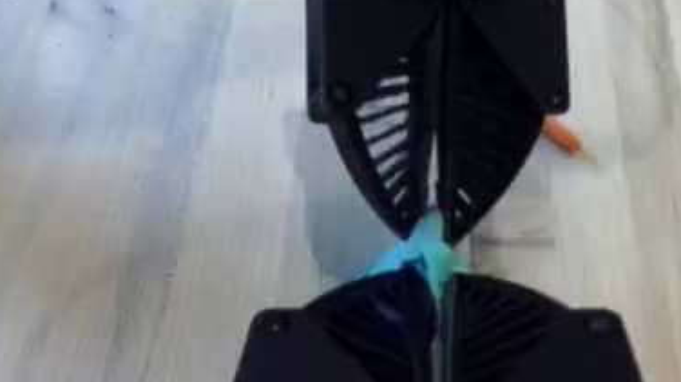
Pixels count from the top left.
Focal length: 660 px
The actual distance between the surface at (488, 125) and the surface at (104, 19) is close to 0.243 metres.
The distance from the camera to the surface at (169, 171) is 0.337 metres.
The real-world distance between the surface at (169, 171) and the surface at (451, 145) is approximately 0.163 metres.
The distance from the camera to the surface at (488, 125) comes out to 0.228 metres.
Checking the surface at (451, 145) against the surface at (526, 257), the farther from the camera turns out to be the surface at (526, 257).
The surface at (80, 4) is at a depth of 0.384 metres.
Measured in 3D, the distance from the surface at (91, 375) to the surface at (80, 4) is 0.205 metres.
